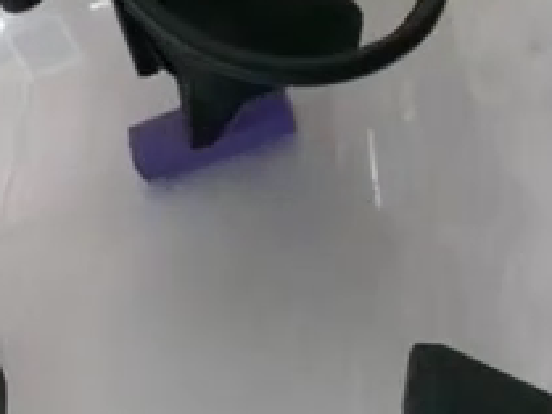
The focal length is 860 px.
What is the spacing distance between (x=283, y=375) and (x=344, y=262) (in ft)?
0.169

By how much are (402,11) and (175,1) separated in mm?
167

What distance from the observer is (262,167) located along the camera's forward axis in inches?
15.16

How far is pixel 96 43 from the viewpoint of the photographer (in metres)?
0.495

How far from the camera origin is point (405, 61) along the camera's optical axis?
15.60 inches

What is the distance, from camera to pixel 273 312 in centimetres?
33.4

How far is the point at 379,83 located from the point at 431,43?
0.030 metres

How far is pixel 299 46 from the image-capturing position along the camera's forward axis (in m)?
0.274

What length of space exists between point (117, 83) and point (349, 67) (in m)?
0.241

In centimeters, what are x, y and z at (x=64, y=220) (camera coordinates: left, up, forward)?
(10.3, -0.6, 40.7)

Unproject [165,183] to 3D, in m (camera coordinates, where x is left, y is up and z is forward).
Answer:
(0.053, 0.011, 0.400)

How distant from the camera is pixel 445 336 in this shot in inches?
11.98

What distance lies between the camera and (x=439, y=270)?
0.321 metres

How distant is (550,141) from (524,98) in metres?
0.025

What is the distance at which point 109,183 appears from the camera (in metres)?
0.414

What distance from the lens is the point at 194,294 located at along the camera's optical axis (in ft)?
1.154

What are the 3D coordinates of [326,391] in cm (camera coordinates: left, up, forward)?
(-1.6, -6.5, 30.4)

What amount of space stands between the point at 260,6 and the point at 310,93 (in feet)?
0.412
